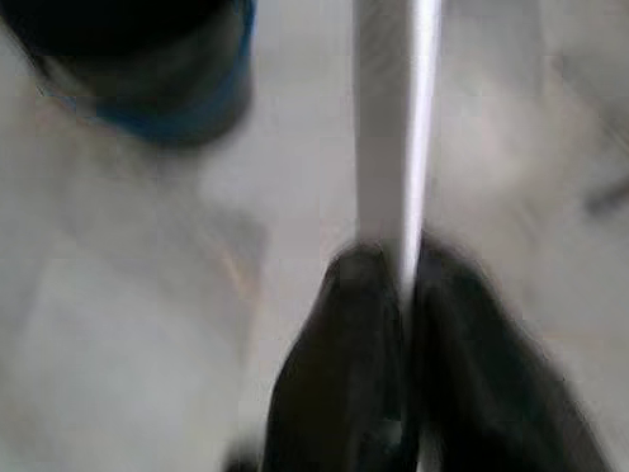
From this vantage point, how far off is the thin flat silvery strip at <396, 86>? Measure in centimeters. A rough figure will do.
8 centimeters or so.
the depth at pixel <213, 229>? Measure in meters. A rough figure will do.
About 0.78 meters from the camera.
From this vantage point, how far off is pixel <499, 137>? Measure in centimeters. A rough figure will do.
84 centimeters.
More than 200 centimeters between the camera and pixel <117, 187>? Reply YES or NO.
NO
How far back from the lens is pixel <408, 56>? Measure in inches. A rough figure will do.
Depth: 3 inches.
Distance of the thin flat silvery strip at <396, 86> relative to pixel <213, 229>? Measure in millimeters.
About 721 millimeters, straight-line.
